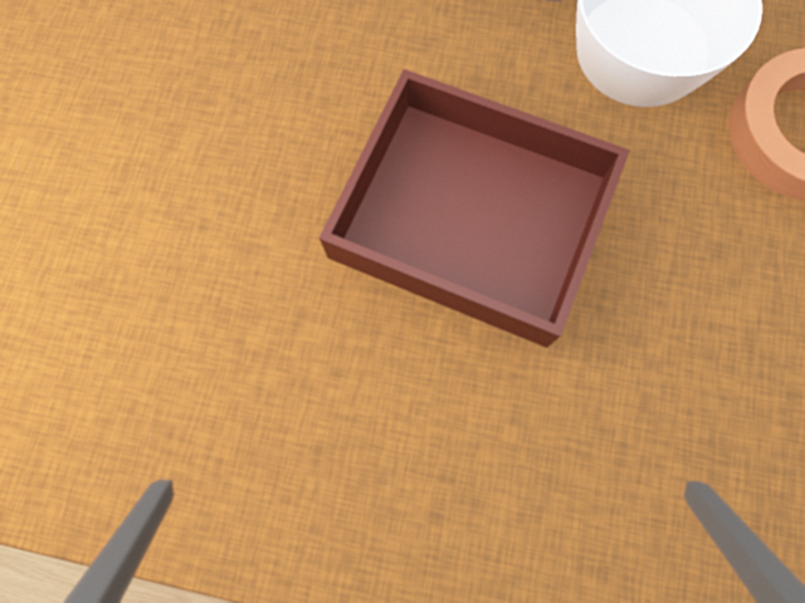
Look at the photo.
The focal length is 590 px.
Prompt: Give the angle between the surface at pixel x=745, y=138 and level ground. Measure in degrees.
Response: 90°

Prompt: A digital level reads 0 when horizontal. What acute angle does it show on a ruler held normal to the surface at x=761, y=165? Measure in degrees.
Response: 0°

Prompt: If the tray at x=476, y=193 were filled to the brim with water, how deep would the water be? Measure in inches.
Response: 1.4 inches

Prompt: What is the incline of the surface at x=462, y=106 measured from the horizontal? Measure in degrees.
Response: 90°

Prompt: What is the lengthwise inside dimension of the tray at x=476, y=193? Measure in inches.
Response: 6.3 inches

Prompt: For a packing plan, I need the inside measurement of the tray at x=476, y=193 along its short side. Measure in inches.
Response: 5.2 inches

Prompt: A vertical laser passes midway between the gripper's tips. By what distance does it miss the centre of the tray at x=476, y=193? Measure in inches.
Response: 7.3 inches

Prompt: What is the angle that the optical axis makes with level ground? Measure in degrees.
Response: 75°

